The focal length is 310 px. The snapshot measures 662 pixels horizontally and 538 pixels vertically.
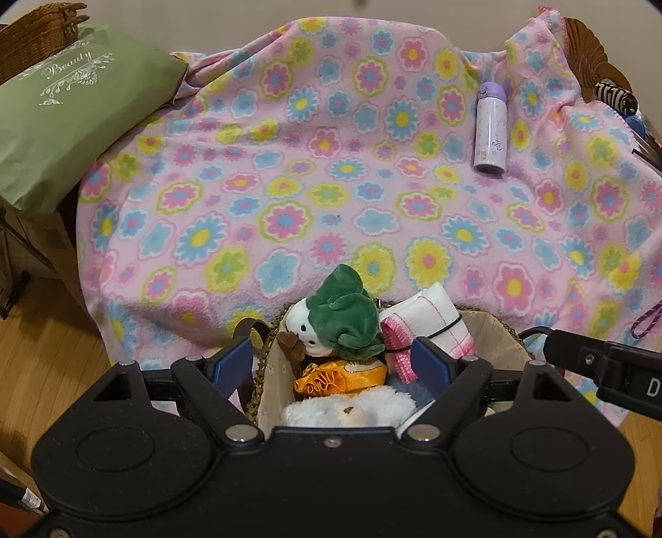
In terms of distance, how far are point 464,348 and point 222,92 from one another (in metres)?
0.598

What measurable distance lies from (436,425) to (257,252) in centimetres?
30.1

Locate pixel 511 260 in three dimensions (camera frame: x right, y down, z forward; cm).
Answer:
(22.2, -1.2, 34.2)

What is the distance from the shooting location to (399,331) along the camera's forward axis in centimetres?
25.9

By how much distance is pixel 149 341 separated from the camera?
0.315 m

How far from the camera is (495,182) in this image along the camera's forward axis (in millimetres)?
491

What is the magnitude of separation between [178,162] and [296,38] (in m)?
0.315

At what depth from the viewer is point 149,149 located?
0.433m

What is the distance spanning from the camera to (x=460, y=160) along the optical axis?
53.5cm

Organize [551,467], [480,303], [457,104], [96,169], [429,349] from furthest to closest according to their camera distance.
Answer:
1. [457,104]
2. [96,169]
3. [480,303]
4. [429,349]
5. [551,467]

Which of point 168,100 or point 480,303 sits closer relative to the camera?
point 480,303

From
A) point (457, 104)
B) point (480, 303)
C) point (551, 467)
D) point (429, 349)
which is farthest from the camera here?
point (457, 104)

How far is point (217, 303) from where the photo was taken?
11.91 inches

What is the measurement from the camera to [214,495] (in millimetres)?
41

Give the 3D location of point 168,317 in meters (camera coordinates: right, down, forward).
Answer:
(-0.182, 0.052, 0.303)

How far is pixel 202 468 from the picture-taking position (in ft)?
0.151

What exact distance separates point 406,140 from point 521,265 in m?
0.322

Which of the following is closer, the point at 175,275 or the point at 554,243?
the point at 175,275

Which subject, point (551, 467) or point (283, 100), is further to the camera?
point (283, 100)

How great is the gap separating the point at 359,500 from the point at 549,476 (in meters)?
0.037

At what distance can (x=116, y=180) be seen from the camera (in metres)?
0.382

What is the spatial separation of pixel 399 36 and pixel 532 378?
606 millimetres

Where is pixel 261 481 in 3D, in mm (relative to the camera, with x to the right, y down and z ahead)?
(-13, 39, 46)
